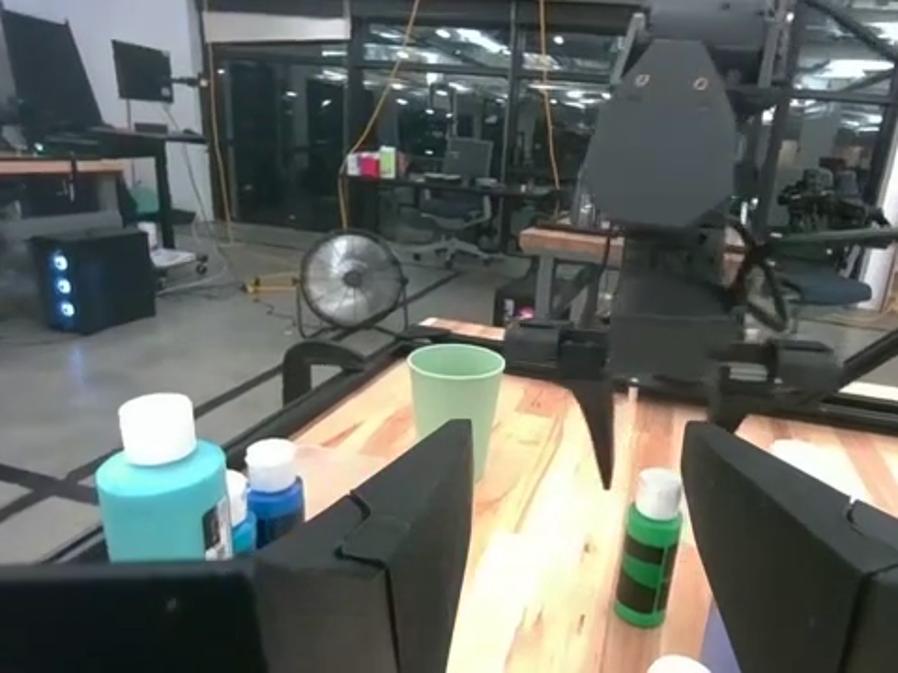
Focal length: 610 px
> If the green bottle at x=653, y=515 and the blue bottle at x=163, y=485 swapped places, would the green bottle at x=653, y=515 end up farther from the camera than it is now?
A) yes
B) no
B
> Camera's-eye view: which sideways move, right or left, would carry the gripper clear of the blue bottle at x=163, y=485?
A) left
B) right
B
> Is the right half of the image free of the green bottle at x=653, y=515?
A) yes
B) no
B
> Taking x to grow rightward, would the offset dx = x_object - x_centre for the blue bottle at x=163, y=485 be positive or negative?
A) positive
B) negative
B
